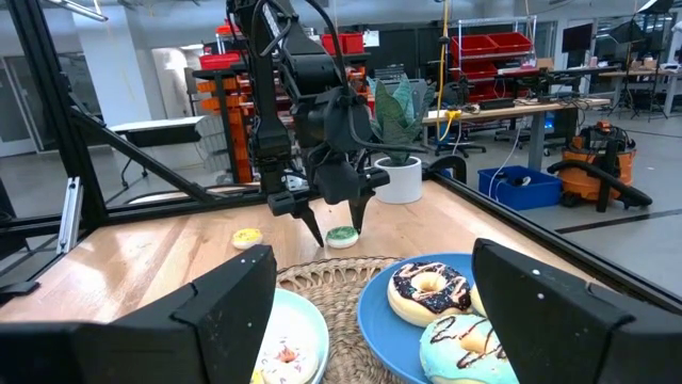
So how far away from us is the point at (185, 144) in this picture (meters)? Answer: 2.84 meters
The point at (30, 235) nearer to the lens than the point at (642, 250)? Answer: yes
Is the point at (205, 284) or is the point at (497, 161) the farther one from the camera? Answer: the point at (497, 161)
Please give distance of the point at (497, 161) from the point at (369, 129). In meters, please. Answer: 3.28 meters
